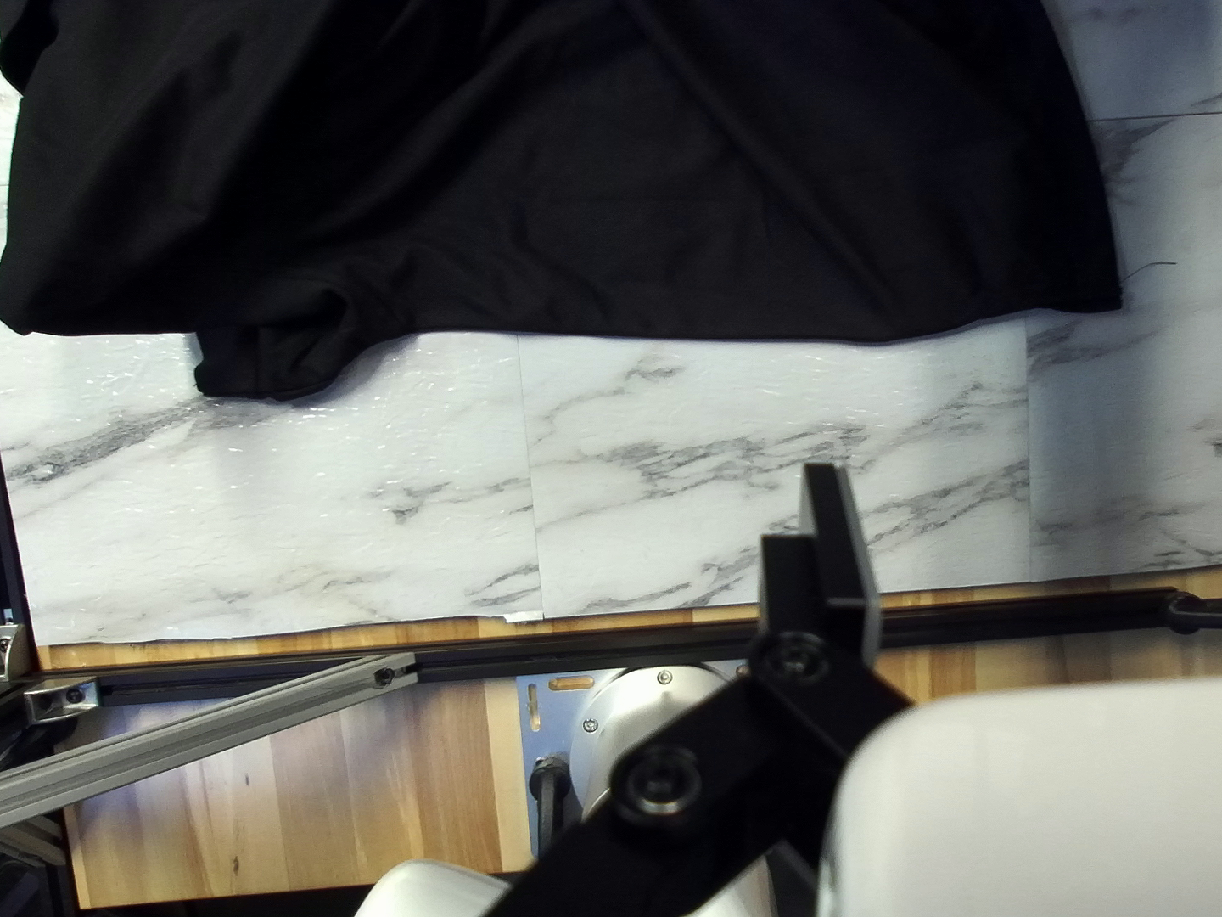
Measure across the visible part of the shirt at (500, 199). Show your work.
Physical size ≈ 60.9 cm
Endpoints: (9, 199), (1105, 199)
Apparent size = 1105 − 9 = 1096 px
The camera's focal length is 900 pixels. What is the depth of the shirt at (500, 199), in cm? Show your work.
Distance from the camera = focal length × physical size ÷ apparent size = 900 × 60.9 ÷ 1096 = 50.0 cm
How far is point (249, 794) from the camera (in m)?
0.574
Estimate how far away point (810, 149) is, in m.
0.523
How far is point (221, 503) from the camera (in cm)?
54.1
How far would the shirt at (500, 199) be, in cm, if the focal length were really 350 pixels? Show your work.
Distance from the camera = focal length × physical size ÷ apparent size = 350 × 60.9 ÷ 1096 = 19.4 cm
